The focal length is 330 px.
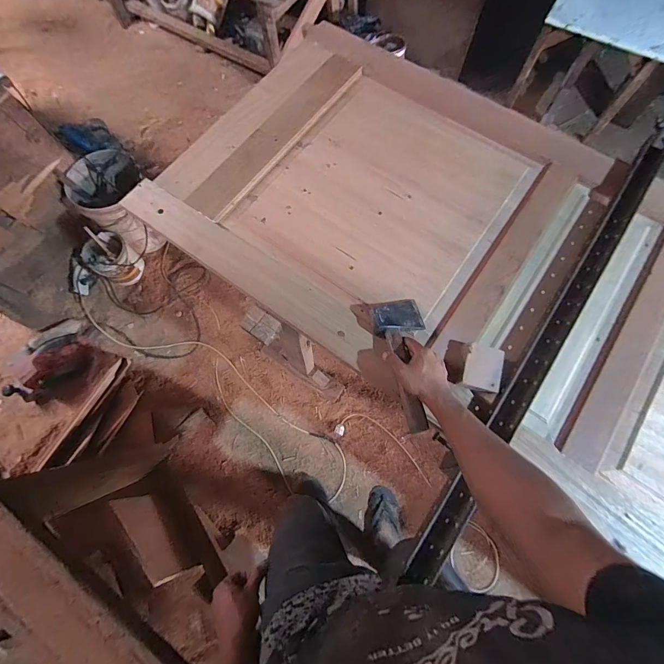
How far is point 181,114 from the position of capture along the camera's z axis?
2.073m

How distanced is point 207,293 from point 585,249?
4.644 ft

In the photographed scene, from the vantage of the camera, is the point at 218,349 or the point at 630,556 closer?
the point at 630,556

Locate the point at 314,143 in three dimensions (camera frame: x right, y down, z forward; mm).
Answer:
(-45, -481, 862)

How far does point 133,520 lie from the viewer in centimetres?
93.0

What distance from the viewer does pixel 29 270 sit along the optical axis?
1.434 metres

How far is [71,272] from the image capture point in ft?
5.140

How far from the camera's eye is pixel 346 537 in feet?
4.002

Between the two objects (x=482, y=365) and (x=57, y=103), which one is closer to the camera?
(x=482, y=365)

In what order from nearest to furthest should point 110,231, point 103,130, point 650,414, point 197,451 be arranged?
point 650,414
point 197,451
point 110,231
point 103,130

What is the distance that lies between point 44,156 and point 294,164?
3.467 feet

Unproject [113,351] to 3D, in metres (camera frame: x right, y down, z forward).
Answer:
(-0.991, 0.091, 1.497)

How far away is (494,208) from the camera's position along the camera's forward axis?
2.644 feet

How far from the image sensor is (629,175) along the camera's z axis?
79.2 cm

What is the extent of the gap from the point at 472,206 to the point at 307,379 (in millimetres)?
901

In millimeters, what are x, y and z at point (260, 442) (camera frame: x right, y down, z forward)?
(-295, 458, 1357)

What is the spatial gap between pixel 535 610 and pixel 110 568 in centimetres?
129.2

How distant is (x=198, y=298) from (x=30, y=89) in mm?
1669

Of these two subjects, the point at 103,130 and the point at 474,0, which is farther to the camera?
the point at 103,130

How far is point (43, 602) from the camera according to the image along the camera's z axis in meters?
0.531

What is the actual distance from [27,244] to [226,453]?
47.17 inches

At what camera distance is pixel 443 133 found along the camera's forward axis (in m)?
0.859

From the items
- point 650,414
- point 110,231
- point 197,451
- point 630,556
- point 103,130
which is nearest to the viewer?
point 630,556
